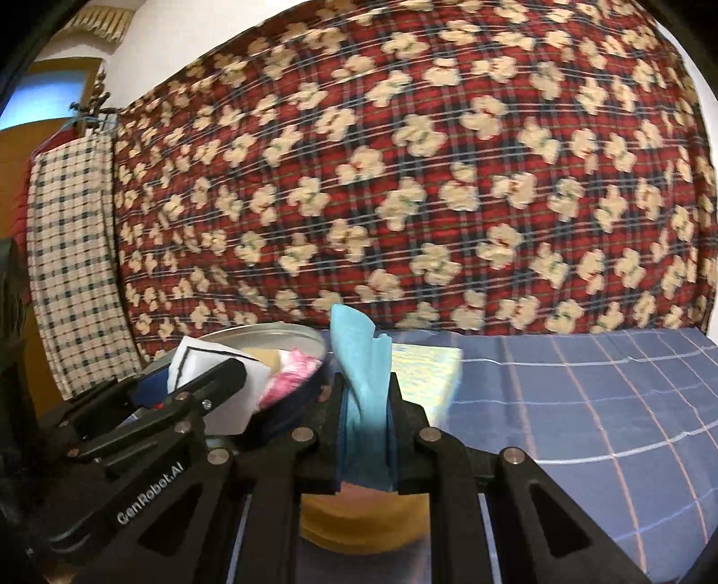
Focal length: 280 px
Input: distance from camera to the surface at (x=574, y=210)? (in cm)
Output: Roughly 33.3 centimeters.
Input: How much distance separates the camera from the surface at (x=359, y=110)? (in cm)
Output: Estimated at 36.9 centimeters.
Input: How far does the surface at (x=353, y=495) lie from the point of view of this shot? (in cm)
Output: Roughly 14.0 centimeters from the viewpoint.
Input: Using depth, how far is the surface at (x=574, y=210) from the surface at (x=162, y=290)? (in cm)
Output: Just about 103.3 centimeters.
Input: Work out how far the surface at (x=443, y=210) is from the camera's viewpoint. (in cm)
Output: About 39.3 centimeters from the camera.
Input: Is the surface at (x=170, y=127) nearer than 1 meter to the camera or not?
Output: Yes.
